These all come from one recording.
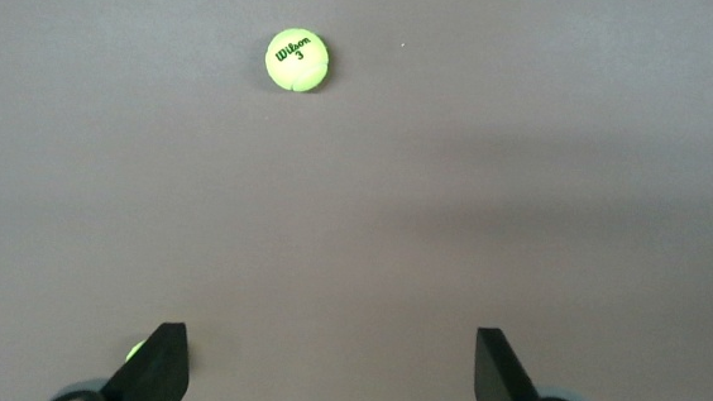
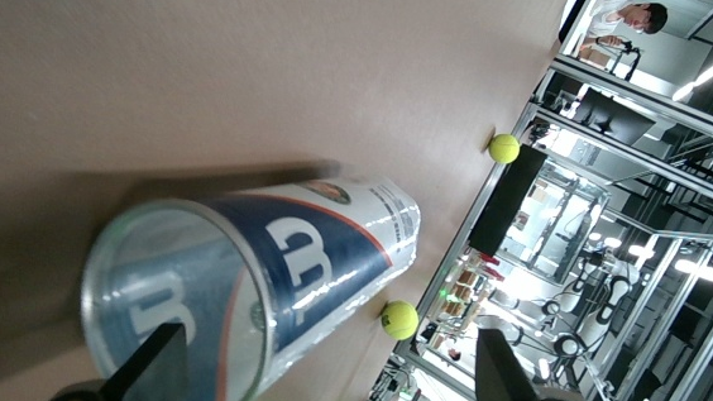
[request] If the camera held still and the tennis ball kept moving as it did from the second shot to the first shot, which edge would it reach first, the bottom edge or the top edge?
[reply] The top edge
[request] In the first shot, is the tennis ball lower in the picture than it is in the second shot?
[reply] No
